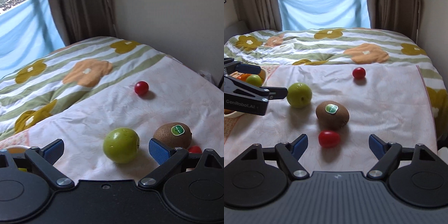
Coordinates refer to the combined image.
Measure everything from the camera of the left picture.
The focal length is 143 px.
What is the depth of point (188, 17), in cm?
61.3
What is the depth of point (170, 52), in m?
0.909
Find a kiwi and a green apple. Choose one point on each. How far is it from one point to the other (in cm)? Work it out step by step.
Kiwi: pixel (173, 135), depth ≈ 19.3 cm
Green apple: pixel (120, 145), depth ≈ 18.9 cm
Difference across the image ≈ 8.1 cm
Depth difference = 19.3 - 18.9 = 0.4 cm
Total distance = sqrt(difference across the image^2 + depth difference^2) = sqrt(8.1^2 + 0.4^2) = 8.1 cm
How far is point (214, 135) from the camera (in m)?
0.206
